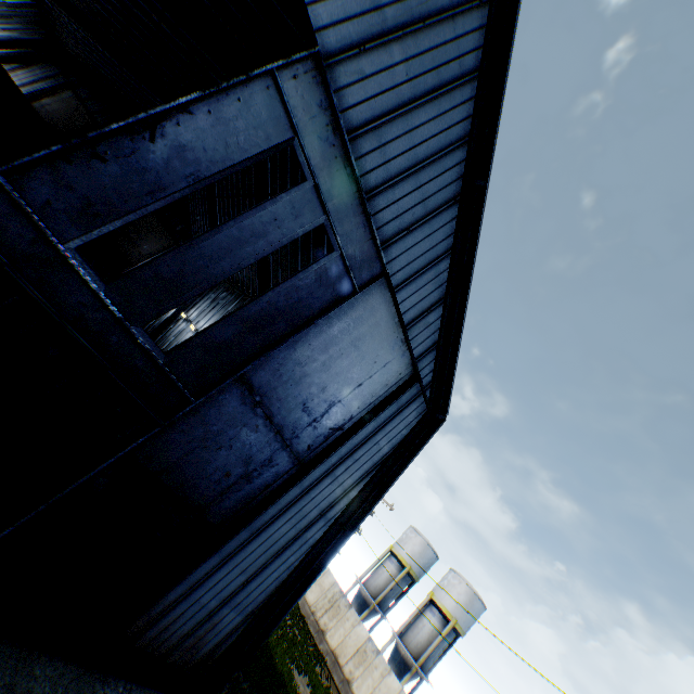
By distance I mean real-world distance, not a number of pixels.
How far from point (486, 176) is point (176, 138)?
7.73 meters

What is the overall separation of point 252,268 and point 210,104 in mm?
21721

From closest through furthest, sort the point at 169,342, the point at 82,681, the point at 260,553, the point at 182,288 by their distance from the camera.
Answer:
the point at 182,288, the point at 82,681, the point at 260,553, the point at 169,342

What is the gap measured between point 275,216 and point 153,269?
2.47 m

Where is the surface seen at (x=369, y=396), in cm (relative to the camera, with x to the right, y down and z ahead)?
(65, 145, 1016)

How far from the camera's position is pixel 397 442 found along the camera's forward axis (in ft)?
38.2

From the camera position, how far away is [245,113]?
19.8ft

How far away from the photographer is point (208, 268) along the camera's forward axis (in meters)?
6.50

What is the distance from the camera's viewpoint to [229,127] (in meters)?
5.96

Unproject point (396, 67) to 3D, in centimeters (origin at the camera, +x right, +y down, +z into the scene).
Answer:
(106, -598, 743)

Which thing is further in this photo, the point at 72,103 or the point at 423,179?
the point at 72,103

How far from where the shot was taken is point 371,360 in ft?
32.0

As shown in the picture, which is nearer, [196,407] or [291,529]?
[196,407]

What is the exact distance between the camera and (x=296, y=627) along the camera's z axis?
24922 millimetres

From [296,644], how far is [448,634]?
637 inches

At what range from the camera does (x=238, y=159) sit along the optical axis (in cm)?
619

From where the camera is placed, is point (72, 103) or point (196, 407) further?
point (72, 103)

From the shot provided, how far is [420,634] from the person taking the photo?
30125 mm

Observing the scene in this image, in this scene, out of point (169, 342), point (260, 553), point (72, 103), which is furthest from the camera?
point (72, 103)

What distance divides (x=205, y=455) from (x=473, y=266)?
885cm

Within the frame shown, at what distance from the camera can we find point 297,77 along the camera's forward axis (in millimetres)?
6293

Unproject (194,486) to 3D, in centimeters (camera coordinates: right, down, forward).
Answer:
(-350, 320, 798)

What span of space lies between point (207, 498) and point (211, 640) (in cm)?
502
